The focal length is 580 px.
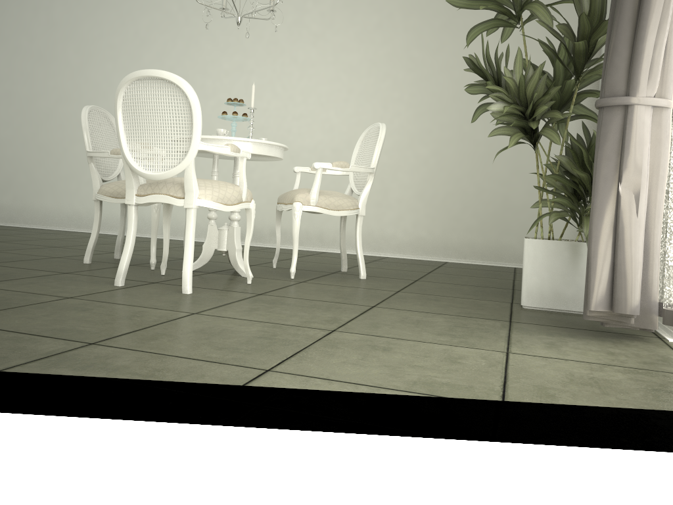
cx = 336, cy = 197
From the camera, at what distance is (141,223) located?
6608 millimetres

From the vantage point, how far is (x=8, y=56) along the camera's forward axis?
7.29 m

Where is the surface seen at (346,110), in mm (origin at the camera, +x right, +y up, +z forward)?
(97, 885, 5917)

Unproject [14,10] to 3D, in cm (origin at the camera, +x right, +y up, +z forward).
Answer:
(-403, 235, 727)

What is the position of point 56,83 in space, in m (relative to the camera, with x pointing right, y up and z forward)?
(-3.40, 1.38, 7.04)

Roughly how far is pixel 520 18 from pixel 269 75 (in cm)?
360

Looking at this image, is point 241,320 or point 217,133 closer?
point 241,320

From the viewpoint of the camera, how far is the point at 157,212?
364 cm

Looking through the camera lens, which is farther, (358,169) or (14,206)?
(14,206)

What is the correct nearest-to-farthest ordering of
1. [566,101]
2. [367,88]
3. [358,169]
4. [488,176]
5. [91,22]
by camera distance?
1. [566,101]
2. [358,169]
3. [488,176]
4. [367,88]
5. [91,22]

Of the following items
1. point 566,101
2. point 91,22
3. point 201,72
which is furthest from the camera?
point 91,22

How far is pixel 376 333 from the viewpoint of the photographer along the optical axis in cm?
215

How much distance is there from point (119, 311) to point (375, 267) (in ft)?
8.42

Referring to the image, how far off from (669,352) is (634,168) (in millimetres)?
685

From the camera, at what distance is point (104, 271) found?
11.2ft

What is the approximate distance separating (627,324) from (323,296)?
139 centimetres

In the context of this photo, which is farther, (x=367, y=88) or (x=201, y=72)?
(x=201, y=72)

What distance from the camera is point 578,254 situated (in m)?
2.87

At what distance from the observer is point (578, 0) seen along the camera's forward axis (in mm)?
2726

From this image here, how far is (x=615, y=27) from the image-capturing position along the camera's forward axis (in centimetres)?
213

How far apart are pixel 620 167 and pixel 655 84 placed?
0.33 meters

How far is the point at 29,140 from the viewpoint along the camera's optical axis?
7.14m

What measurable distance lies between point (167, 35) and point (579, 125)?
14.7ft
